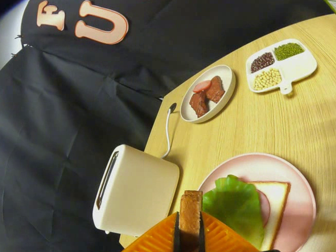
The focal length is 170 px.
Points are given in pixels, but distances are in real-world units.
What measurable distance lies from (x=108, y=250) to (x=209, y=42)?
1.388 metres

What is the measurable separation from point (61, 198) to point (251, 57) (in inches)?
44.92

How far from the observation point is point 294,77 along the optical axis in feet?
0.740

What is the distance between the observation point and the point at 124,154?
0.320 m

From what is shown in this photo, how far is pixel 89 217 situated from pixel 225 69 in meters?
1.070

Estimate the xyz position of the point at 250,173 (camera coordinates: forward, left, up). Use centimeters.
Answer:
(22.0, -12.3, -8.0)

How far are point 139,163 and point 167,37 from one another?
63.4 cm

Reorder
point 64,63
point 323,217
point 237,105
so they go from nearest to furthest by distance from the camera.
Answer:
point 323,217, point 237,105, point 64,63

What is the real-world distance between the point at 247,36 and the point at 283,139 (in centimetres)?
51.0

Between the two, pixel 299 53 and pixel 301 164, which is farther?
pixel 299 53

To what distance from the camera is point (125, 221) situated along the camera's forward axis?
28.1 cm

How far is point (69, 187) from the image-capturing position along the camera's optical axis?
2.618ft

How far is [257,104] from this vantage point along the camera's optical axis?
29.7cm

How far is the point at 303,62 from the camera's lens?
0.217 m

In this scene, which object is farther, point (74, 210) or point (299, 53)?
point (74, 210)

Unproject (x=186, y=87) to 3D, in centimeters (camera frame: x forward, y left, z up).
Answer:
(67.3, -7.4, 18.5)

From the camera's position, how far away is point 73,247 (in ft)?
2.087

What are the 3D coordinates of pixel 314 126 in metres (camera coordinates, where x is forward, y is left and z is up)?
(0.172, -0.205, 0.007)

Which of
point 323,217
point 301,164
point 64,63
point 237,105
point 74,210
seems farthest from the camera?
point 64,63

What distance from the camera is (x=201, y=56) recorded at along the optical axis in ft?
2.336

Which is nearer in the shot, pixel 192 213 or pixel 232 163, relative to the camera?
pixel 192 213

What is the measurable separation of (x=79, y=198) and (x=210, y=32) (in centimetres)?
114.8

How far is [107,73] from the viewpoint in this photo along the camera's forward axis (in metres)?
1.040
